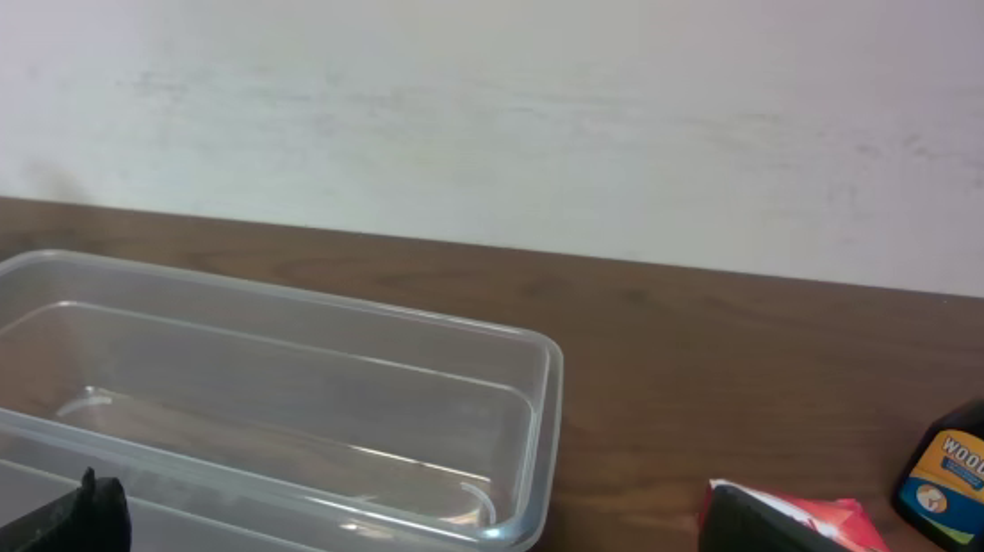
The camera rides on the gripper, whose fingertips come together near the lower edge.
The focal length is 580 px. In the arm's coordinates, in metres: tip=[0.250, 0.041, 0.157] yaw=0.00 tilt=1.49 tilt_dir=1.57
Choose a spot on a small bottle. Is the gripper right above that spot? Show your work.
Small bottle: at (940, 499)
Spot straight below the gripper: below the image
Error right in the image ≈ 0.268 m
Error up in the image ≈ 0.148 m
Image right, in the arm's axes = (cos(yaw), sin(yaw)) = (cos(0.00), sin(0.00)) = (1.000, 0.000)
Image up, in the arm's axes = (-sin(yaw), cos(yaw)) = (0.000, 1.000)
Move = error right × image right + error up × image up = 0.268 × (1.000, 0.000) + 0.148 × (0.000, 1.000) = (0.268, 0.148) m
Target = tip + move = (0.250, 0.041) + (0.268, 0.148) = (0.518, 0.189) m
Distance to move = √(0.268² + 0.148²) = 0.306 m
Lined up (within 0.02 m)? 0.306 ≥ 0.02, so no
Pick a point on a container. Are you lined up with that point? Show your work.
Container: at (321, 428)
Spot straight below the gripper: below the image
Error right in the image ≈ -0.058 m
Error up in the image ≈ 0.207 m
Image right, in the arm's axes = (cos(yaw), sin(yaw)) = (cos(0.00), sin(0.00)) = (1.000, 0.000)
Image up, in the arm's axes = (-sin(yaw), cos(yaw)) = (0.000, 1.000)
Move = error right × image right + error up × image up = -0.058 × (1.000, 0.000) + 0.207 × (0.000, 1.000) = (-0.058, 0.207) m
Target = tip + move = (0.250, 0.041) + (-0.058, 0.207) = (0.192, 0.248) m
Distance to move = √((-0.058)² + 0.207²) = 0.215 m
Lined up (within 0.02 m)? 0.215 ≥ 0.02, so no
